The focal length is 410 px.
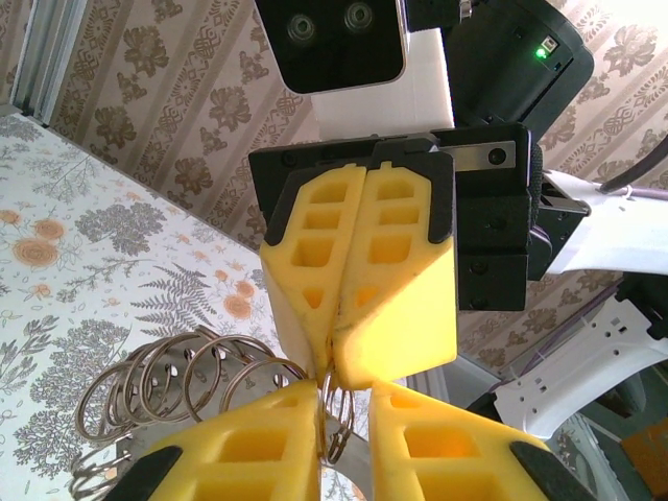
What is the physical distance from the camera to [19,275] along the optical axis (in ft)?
1.332

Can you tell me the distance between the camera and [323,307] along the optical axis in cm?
9.0

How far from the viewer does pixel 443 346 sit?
10.0 centimetres

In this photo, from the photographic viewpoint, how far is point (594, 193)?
11.03 inches

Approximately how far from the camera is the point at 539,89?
19.3 centimetres

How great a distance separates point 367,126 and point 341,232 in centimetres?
6.5

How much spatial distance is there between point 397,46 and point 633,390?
1550 mm

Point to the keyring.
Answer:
[157, 382]

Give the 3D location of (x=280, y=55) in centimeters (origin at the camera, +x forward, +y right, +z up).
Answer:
(13.0, -1.8, 6.3)

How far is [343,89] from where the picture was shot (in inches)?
5.33

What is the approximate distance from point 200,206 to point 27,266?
1.072 feet

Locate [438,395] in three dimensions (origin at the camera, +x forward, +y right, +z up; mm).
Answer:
(693, 173, -246)

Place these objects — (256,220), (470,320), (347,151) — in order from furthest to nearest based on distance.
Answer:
(470,320)
(256,220)
(347,151)

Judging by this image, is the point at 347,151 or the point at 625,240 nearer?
the point at 347,151

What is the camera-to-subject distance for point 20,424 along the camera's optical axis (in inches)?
12.60

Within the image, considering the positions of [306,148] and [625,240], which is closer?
[306,148]

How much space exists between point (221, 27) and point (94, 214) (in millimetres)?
313

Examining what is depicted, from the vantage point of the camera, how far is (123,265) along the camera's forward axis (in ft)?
1.620
